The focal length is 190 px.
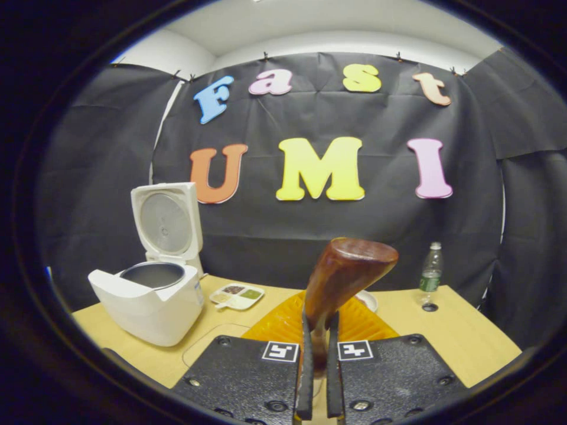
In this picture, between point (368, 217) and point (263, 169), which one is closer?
point (368, 217)

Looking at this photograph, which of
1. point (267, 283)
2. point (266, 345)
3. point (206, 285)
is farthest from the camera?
point (267, 283)

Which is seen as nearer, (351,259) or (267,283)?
(351,259)

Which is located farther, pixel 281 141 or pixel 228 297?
pixel 281 141

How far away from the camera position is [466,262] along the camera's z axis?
20.30 inches

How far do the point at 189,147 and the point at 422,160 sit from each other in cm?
104.4

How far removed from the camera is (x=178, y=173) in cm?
79.1

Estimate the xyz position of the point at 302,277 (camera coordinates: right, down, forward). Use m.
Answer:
(0.071, 0.301, 0.731)

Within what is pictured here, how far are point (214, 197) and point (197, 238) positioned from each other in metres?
0.373

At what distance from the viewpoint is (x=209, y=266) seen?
2.604 ft

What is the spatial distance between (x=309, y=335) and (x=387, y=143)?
0.808 metres

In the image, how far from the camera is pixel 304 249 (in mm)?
726

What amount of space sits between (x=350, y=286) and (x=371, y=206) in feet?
2.182

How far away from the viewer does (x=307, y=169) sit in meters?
0.735

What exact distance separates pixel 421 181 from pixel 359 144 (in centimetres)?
30.9

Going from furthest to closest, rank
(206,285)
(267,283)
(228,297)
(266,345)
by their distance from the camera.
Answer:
(267,283) → (206,285) → (228,297) → (266,345)

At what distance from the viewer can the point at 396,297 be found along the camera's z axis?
49.6cm

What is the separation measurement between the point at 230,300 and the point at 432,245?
0.661 m

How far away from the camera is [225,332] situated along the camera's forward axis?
0.376 metres

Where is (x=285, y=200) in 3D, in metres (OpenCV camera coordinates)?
(0.007, -0.052, 0.753)

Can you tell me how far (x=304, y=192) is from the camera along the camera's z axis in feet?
2.414

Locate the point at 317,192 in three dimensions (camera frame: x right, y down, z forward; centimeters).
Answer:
(13.1, -9.0, 72.3)

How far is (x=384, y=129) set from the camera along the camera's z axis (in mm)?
650
